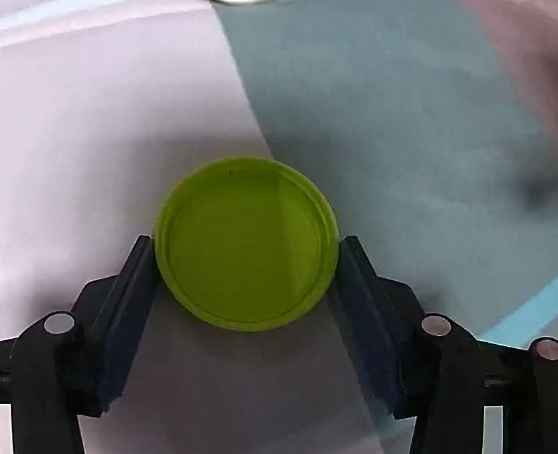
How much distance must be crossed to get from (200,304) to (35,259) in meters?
0.057

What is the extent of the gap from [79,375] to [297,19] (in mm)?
175

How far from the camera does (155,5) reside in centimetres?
16.6

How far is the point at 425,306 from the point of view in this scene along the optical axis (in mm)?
138

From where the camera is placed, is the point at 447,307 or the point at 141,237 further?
the point at 447,307

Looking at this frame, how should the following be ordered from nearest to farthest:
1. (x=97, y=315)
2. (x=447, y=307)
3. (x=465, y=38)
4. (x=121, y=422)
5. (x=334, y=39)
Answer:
(x=97, y=315)
(x=121, y=422)
(x=447, y=307)
(x=334, y=39)
(x=465, y=38)

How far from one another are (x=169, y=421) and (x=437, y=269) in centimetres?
10.5

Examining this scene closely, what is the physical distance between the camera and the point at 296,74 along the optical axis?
0.165m

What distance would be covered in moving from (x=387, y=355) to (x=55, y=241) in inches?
4.16

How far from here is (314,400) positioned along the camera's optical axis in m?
0.120

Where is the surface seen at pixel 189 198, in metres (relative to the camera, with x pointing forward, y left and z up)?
(0.125, 0.028, 0.008)

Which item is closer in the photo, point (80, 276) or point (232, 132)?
point (80, 276)

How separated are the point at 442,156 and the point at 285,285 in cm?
9.1

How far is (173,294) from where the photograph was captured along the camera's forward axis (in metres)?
0.116

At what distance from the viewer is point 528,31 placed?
8.60 inches

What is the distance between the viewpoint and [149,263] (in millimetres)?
112

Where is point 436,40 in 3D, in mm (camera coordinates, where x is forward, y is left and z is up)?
(193, -88, 97)

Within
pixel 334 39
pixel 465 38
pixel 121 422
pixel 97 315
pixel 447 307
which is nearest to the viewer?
pixel 97 315

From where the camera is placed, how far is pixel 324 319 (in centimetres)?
13.0

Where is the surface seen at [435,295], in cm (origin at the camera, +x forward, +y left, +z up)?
(14.0, -5.7, -2.6)

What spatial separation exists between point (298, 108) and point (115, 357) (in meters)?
0.117

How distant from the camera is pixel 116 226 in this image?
128 mm

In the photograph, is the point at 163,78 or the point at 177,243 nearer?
the point at 177,243
